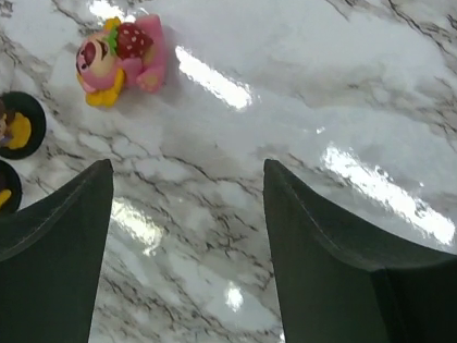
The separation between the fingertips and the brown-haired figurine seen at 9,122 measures 0.170 m.
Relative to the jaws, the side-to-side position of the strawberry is 0.034 m left.
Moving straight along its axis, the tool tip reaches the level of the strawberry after 0.099 m.
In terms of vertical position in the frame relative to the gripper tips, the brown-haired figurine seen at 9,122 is further up.
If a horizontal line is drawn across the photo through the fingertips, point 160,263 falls below it.
